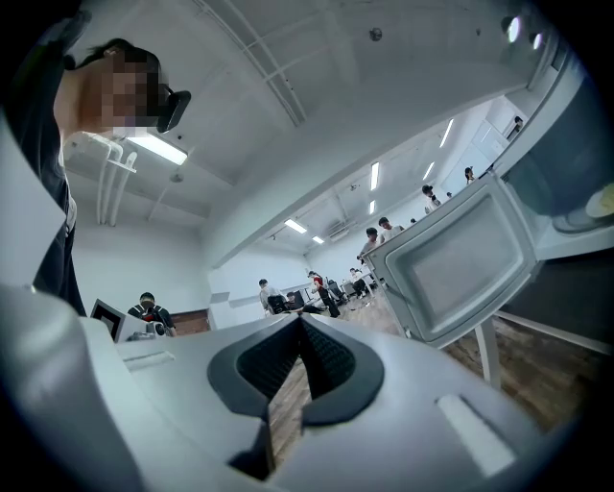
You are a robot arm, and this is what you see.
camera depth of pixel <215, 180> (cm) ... 216
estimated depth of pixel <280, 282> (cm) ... 417
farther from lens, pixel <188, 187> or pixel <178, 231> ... pixel <178, 231>
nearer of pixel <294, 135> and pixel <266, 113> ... pixel <266, 113>
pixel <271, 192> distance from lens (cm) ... 213
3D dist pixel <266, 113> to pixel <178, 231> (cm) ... 265
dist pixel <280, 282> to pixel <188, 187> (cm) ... 329
